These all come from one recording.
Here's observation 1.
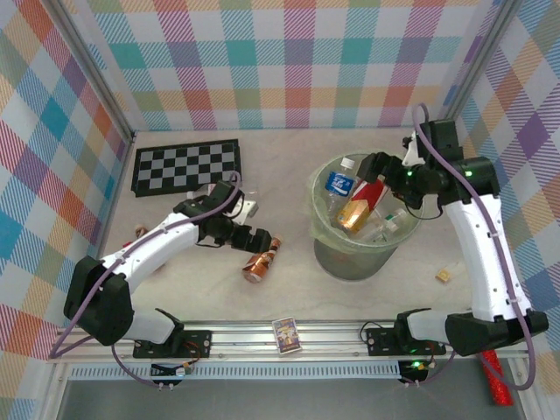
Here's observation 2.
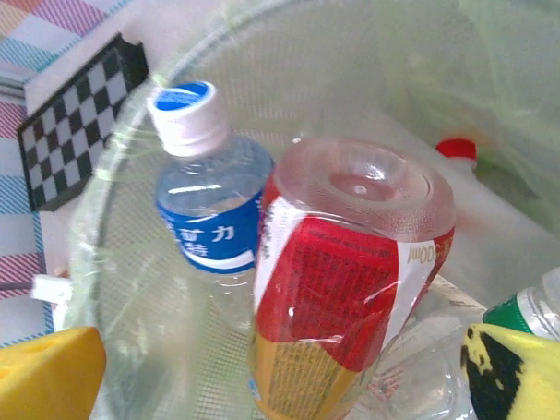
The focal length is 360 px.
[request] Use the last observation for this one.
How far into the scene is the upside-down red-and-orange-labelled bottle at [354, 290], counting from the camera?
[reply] ~124mm
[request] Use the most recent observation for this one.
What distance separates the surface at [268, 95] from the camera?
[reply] ~185mm
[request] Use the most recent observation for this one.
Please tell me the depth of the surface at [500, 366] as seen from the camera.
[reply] ~79mm
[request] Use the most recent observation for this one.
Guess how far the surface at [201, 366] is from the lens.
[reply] ~215mm
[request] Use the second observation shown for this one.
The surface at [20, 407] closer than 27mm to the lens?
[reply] nope
